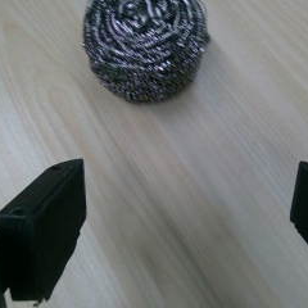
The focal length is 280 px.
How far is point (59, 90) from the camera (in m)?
0.155
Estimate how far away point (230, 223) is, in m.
0.139
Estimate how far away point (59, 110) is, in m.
0.152
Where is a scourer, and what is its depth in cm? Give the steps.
Location: (146, 44)
Edge pixels: (86, 51), (203, 51)
Apparent size = 203 - 86 = 117 px
Physical size: about 5.4 cm
Depth = focal length * physical size / apparent size = 280 * 5.4 / 117 = 12.9 cm
